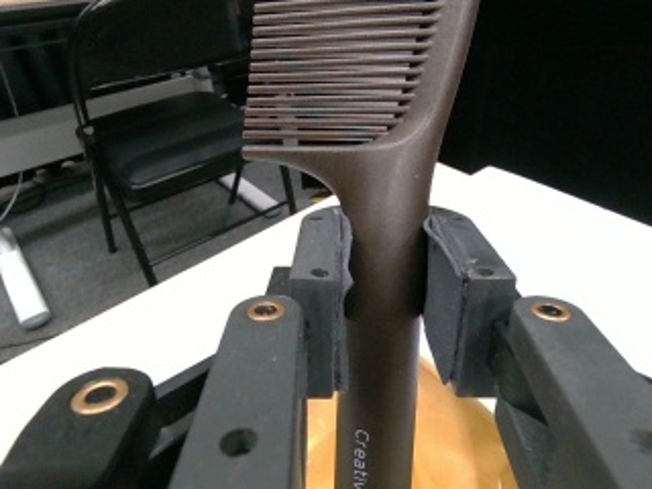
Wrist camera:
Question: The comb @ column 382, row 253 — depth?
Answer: Somewhere near 9.8 cm.

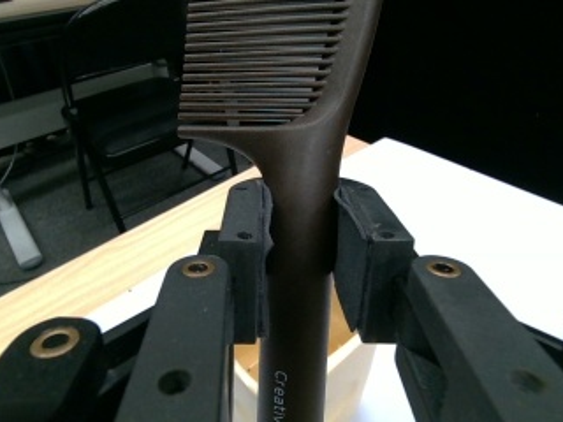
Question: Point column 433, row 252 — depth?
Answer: Somewhere near 37.7 cm.

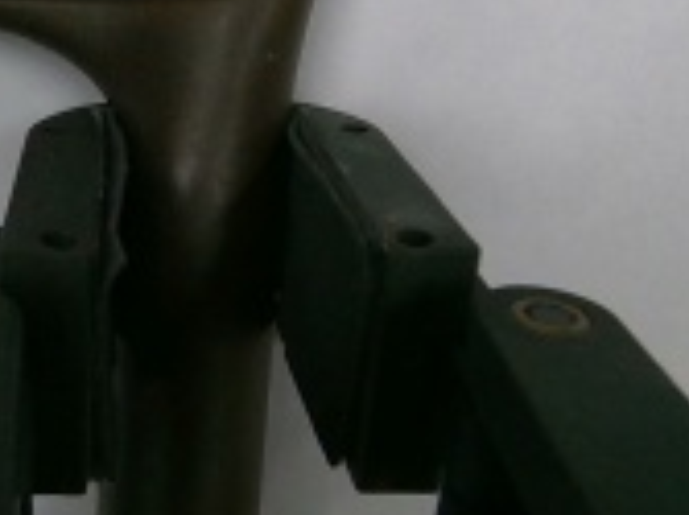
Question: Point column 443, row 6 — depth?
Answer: Somewhere near 10.8 cm.

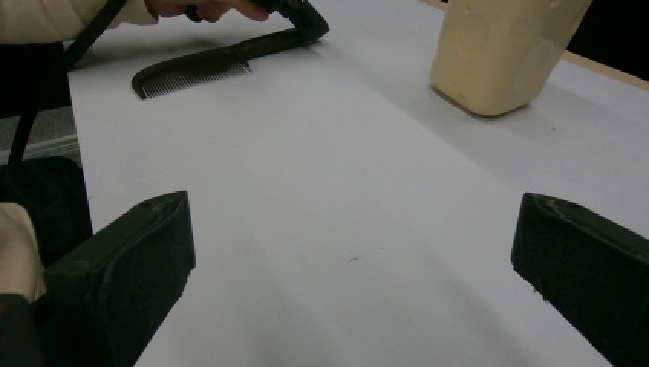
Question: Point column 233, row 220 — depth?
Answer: Somewhere near 19.9 cm.

